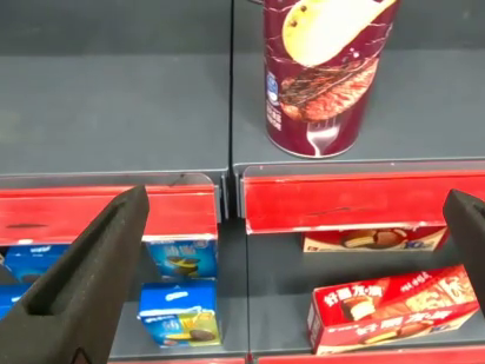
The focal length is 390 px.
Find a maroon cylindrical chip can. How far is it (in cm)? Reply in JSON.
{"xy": [326, 34], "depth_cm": 20.4}
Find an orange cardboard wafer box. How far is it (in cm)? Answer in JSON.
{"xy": [369, 312], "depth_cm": 53.9}
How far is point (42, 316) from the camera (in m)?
0.07
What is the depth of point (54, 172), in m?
0.26
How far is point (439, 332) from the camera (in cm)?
63.3
